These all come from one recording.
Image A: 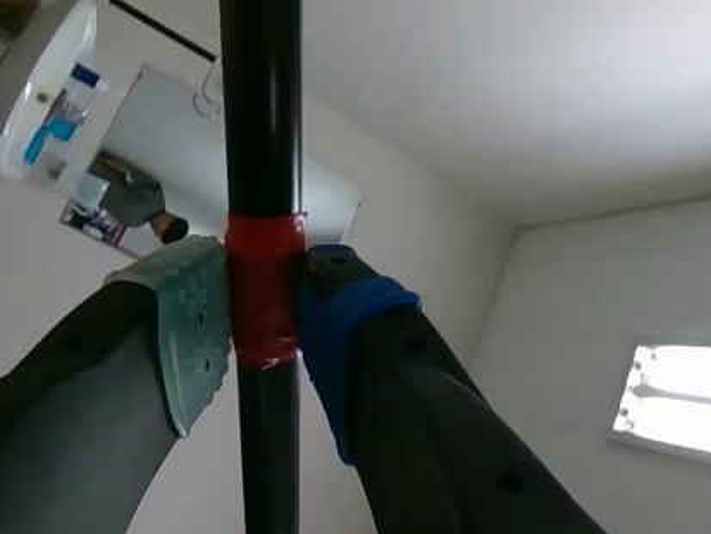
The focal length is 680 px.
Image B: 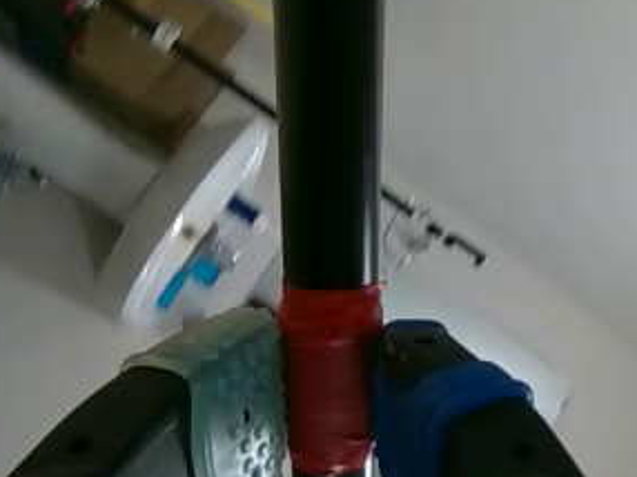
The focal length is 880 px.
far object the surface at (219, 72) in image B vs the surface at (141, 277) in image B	The surface at (141, 277) in image B
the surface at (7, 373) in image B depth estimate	2.2m
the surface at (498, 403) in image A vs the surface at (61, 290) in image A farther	The surface at (498, 403) in image A
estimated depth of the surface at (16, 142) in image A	1.9m
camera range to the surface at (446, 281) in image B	2.5m
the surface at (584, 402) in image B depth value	2.5m
